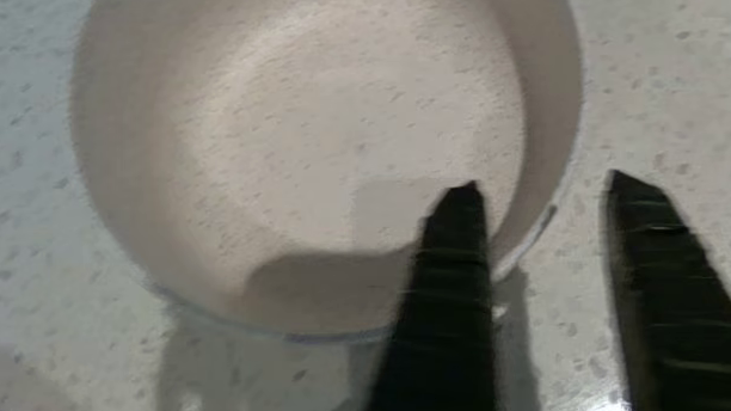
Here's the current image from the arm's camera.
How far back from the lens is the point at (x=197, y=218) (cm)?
about 22.5 centimetres

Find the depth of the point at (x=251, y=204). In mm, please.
about 230 millimetres

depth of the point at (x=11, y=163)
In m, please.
about 0.253 metres

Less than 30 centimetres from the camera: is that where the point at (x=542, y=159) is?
yes

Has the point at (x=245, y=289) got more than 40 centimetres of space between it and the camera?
no

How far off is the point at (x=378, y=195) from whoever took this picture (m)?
about 0.225 metres

